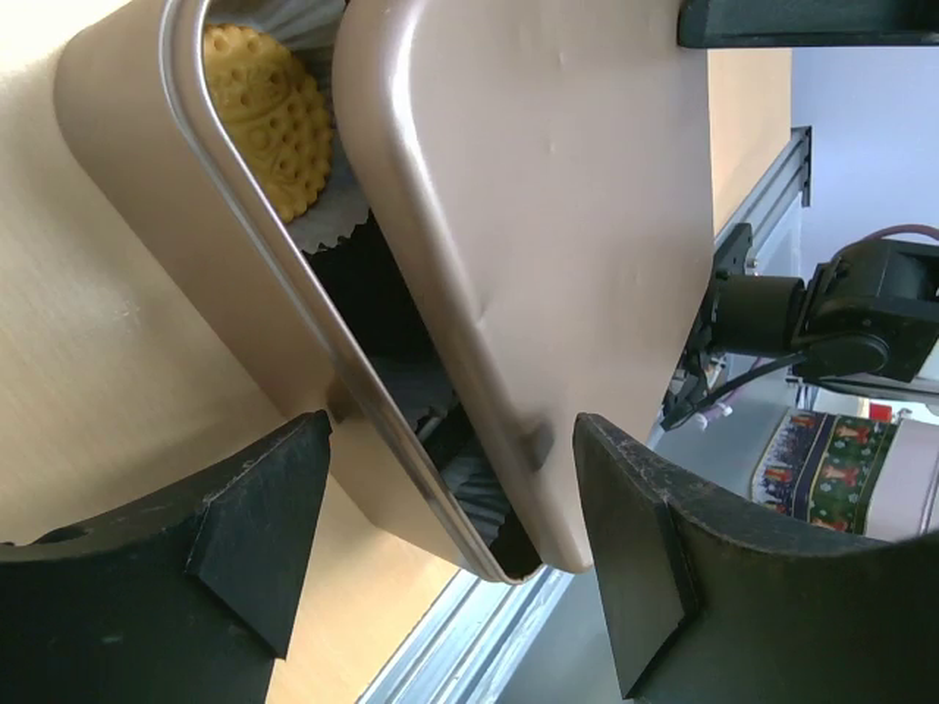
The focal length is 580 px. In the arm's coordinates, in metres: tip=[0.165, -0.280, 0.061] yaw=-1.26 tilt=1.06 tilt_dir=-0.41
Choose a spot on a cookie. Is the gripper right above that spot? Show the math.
Cookie: at (272, 118)
Spot straight below the gripper: (450, 422)
Error right in the image ~ -0.024 m
Error up in the image ~ 0.077 m
Image right, in the arm's axes = (cos(yaw), sin(yaw)) = (cos(-1.26), sin(-1.26)) = (0.306, -0.952)
Image up, in the arm's axes = (-sin(yaw), cos(yaw)) = (0.952, 0.306)
Move = error right * image right + error up * image up = -0.024 * (0.306, -0.952) + 0.077 * (0.952, 0.306) = (0.066, 0.046) m
New position = tip + move = (0.165, -0.280) + (0.066, 0.046) = (0.231, -0.234) m
Distance to move = sqrt(0.066**2 + 0.046**2) = 0.080 m
Lined up (within 0.02 m)? 0.080 >= 0.02, so no
